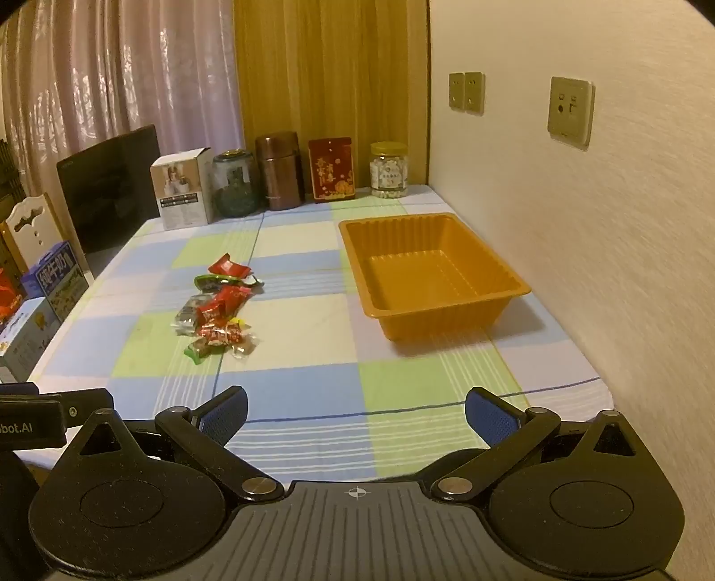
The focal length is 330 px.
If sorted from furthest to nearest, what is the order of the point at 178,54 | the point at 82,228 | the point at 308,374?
the point at 178,54 > the point at 82,228 > the point at 308,374

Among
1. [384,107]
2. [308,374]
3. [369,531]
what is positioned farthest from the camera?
[384,107]

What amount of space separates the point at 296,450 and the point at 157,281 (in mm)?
468

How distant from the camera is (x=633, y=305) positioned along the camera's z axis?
10.90 inches

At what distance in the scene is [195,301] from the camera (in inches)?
18.88

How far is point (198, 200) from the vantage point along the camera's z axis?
734 mm

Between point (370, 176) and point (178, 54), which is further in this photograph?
point (178, 54)

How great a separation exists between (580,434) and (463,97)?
733 mm

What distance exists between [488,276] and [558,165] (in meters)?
0.197

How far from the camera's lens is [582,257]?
360 mm

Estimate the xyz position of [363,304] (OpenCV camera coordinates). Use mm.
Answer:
(10, -6, 375)

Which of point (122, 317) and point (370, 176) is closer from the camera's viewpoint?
point (122, 317)

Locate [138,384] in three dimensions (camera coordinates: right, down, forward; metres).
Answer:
(-0.285, 0.098, 0.366)

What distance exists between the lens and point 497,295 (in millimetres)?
371

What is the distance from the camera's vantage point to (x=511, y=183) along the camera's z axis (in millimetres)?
501

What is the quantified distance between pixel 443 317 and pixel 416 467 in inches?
7.03

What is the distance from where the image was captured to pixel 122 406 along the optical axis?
336 millimetres

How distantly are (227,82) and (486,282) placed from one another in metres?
1.566

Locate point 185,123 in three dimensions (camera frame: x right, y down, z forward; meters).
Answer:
(-0.874, -0.962, 1.371)

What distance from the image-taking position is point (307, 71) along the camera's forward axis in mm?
692

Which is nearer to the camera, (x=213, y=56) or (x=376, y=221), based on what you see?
(x=376, y=221)

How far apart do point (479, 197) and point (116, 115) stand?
1800 mm

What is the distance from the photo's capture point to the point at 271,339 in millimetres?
432
